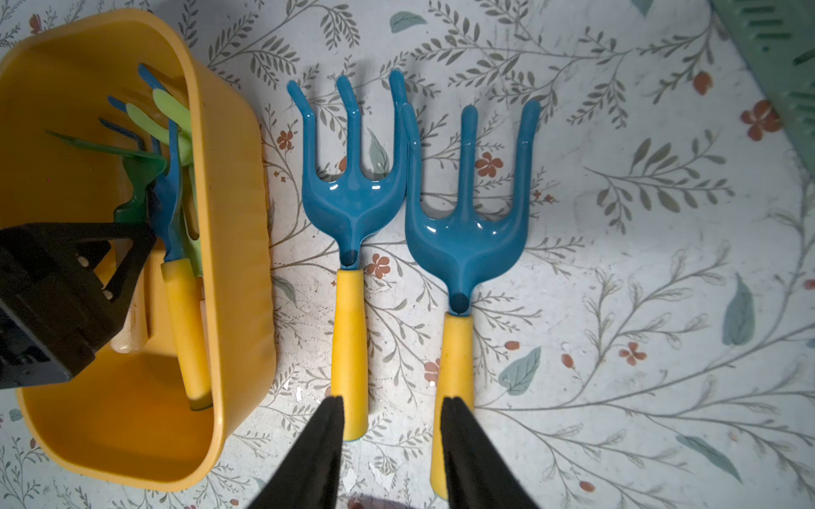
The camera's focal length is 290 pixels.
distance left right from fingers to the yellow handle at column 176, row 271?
left by 16.1 centimeters
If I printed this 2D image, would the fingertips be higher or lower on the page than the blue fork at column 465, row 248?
lower
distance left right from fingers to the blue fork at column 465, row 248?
right by 4.0 centimeters
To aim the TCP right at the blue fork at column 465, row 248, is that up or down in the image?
up
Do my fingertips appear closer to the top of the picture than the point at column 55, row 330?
no
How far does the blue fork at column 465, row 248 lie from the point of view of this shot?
roughly 17.2 centimeters
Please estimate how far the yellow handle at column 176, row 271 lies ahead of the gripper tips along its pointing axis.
roughly 11.5 centimeters
